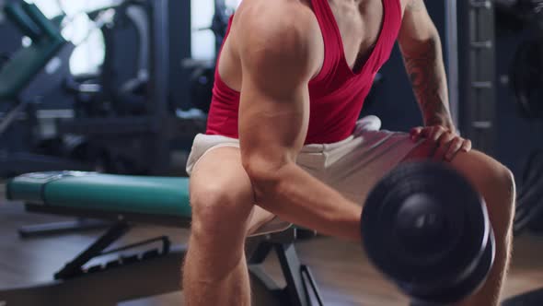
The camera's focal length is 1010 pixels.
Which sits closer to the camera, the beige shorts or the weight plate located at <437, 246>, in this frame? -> The weight plate
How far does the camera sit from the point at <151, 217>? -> 2.75 metres
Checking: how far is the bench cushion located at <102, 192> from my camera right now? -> 2.83 metres
